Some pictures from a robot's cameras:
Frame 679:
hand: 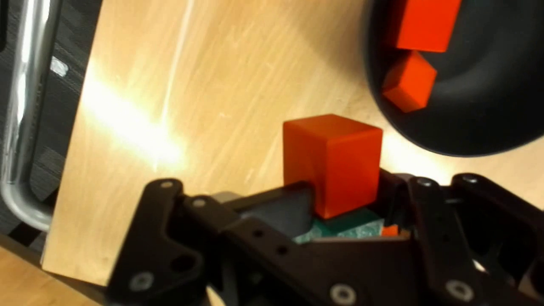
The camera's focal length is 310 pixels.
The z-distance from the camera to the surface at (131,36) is 238 mm.
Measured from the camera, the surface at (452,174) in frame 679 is 302 mm away.
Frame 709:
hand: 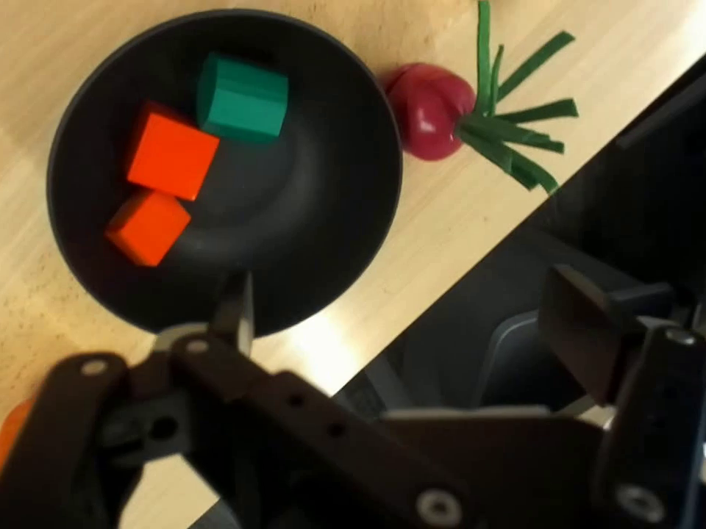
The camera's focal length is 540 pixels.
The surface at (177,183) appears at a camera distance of 268 mm.
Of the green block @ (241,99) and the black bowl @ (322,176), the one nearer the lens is the green block.
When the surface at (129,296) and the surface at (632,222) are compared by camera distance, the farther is the surface at (632,222).
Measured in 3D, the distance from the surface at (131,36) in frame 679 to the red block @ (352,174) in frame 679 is 202 mm.
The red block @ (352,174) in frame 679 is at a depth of 131 mm.
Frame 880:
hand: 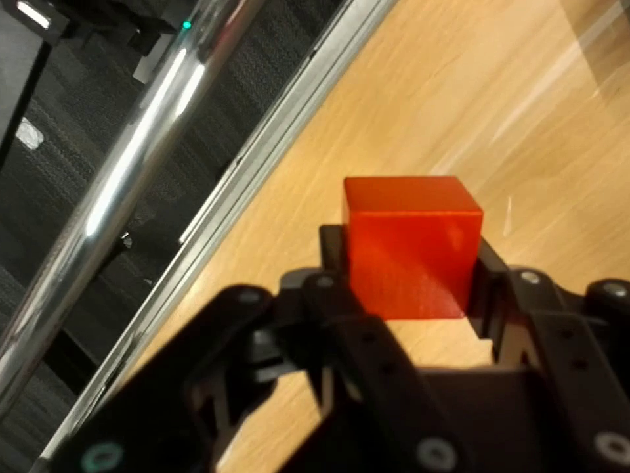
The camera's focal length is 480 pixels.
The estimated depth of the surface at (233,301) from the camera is 114 mm.
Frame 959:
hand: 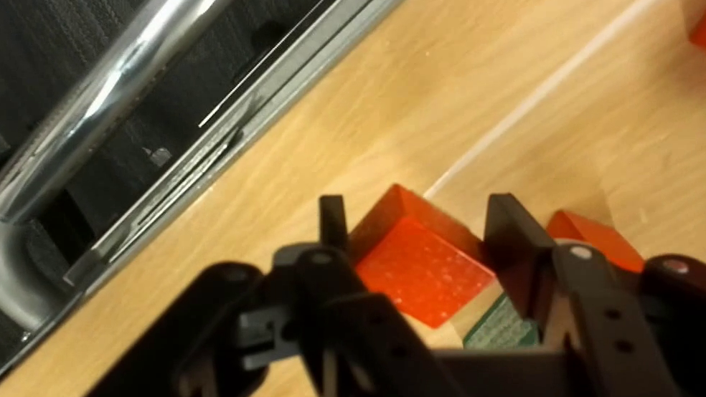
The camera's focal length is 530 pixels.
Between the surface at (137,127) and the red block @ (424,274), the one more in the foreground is the red block @ (424,274).
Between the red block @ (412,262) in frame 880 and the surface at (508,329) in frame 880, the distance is 32 mm.
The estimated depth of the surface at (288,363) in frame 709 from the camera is 414 mm.
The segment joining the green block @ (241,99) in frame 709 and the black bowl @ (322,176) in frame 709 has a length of 75 mm.
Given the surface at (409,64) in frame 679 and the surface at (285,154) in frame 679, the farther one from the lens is the surface at (409,64) in frame 679.
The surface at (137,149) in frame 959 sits 1175 mm from the camera.
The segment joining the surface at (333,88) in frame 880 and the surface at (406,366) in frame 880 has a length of 127 mm.
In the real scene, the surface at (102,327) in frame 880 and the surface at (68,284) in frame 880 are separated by 1181 mm, point to point.
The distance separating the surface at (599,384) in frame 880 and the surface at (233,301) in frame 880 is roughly 76 mm.
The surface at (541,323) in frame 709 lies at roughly 169 mm from the camera.
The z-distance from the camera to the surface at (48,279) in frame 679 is 531 mm.
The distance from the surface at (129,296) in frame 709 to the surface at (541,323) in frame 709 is 200 mm.
